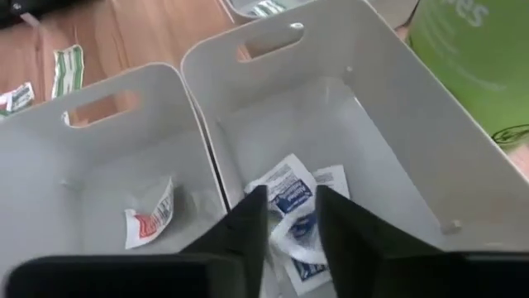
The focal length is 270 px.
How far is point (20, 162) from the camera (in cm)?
18.6
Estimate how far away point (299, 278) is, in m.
0.181
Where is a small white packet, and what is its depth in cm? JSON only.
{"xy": [145, 226], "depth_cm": 21.2}
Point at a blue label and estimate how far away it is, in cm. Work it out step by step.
Pixel: (296, 194)
Edges: (279, 207), (307, 186)
Apparent span = √((307 - 279)² + (207 - 186)²) = 35 px
Physical span ≈ 2.6 cm
Depth = focal length × physical span / apparent span = 270 × 2.6 / 35 = 20.1 cm
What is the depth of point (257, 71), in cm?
22.4
